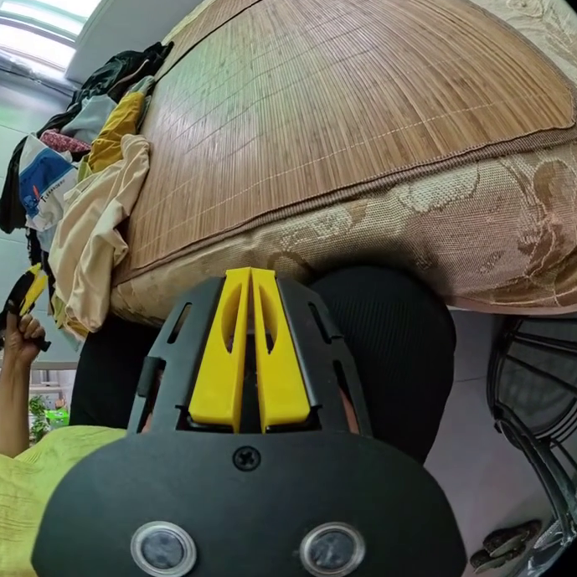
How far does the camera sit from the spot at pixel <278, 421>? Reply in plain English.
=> The spot at pixel <278, 421> sits 61 mm from the camera.
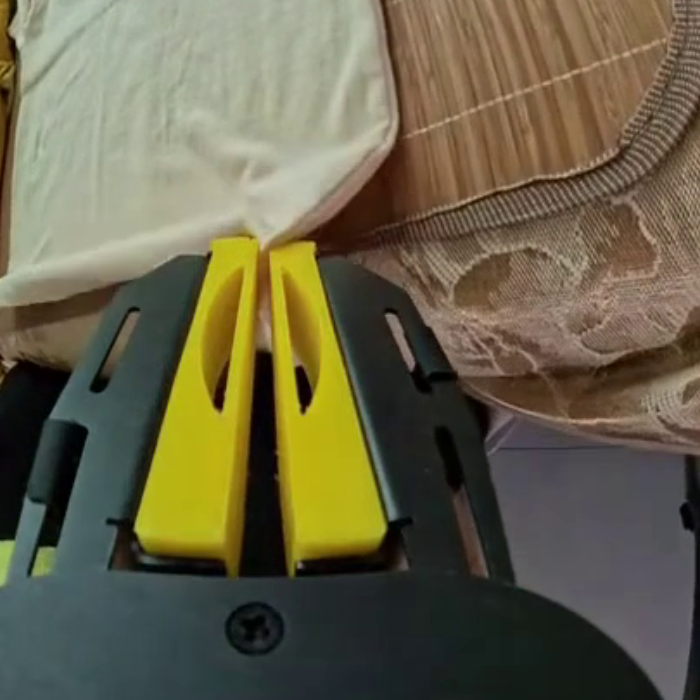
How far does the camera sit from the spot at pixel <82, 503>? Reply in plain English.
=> The spot at pixel <82, 503> sits 61 mm from the camera.
